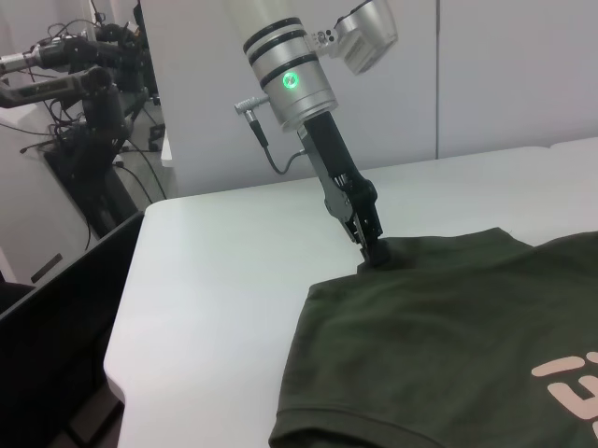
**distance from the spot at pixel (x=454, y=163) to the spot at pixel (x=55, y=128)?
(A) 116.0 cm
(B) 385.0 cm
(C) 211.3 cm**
(A)

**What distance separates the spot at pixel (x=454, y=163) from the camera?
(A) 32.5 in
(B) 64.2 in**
(A)

